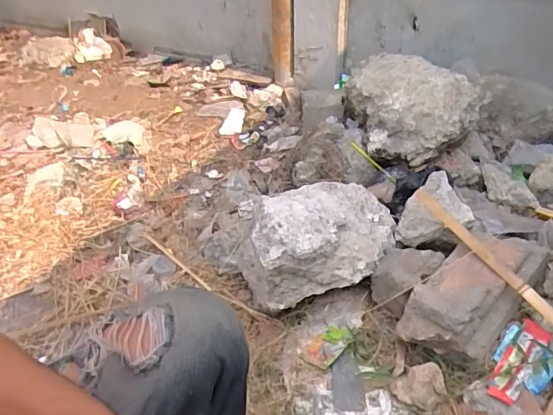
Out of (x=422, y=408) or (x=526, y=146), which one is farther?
(x=526, y=146)

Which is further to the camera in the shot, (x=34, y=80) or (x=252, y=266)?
(x=34, y=80)

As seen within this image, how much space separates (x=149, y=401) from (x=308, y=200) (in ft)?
2.130

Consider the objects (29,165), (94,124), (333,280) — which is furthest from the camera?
(94,124)

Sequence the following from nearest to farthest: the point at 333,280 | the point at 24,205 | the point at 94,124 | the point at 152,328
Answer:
the point at 152,328 < the point at 333,280 < the point at 24,205 < the point at 94,124

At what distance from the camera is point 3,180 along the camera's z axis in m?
1.332

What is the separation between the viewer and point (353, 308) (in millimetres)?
988

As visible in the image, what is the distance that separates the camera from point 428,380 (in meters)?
0.809

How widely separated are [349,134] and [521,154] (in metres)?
0.511

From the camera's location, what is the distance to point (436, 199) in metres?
1.010

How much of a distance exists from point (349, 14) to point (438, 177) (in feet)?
2.348

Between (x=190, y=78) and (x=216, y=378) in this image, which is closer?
(x=216, y=378)

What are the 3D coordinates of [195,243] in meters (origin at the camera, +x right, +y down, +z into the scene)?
(-0.198, 0.088, 1.129)

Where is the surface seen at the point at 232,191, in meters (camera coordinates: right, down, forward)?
(-0.121, -0.045, 1.272)

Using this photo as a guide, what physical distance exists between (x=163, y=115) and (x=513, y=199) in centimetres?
112.9

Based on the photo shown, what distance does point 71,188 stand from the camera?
1278mm

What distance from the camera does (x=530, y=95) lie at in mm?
1281

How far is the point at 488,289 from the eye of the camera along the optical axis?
0.804 m

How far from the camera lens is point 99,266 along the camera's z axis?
109.3cm

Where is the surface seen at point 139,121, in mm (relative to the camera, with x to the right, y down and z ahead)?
(-460, -290, 1558)

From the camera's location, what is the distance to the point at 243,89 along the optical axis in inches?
65.08

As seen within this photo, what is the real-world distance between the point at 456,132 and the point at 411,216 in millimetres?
276

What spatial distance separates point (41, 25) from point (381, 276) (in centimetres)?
194.3
